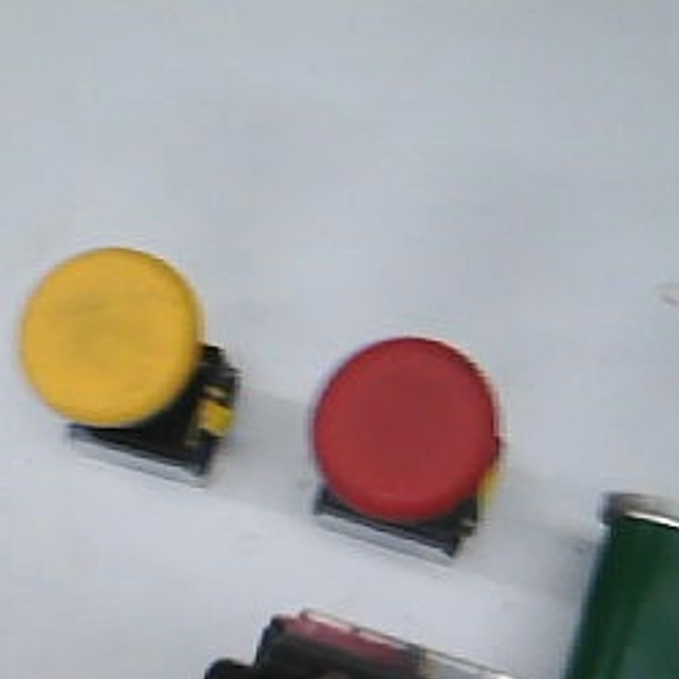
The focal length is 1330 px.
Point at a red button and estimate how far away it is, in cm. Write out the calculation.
Position in the image: (407, 443)
Edge pixels: (314, 430), (497, 430)
Size in the image = 497 − 314 = 183 px
True size ≈ 3.7 cm
Depth = focal length × true size ÷ size in the image = 1330 × 3.7 ÷ 183 = 26.9 cm
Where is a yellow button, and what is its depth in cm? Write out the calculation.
Position in the image: (110, 320)
Edge pixels: (23, 338), (200, 338)
Size in the image = 200 − 23 = 177 px
True size ≈ 3.6 cm
Depth = focal length × true size ÷ size in the image = 1330 × 3.6 ÷ 177 = 27.1 cm
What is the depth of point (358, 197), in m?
0.357
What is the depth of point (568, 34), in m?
0.363
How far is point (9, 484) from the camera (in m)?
0.346
